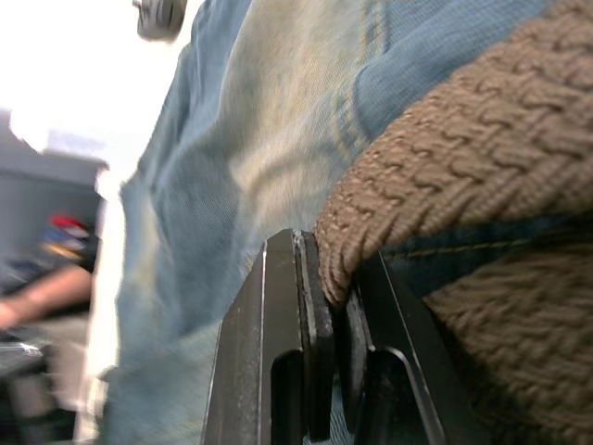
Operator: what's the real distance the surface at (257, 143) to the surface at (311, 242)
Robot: 4.0 inches.
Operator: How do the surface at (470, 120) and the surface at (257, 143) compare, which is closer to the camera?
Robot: The surface at (470, 120).
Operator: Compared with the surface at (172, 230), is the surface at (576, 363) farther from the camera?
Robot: No.
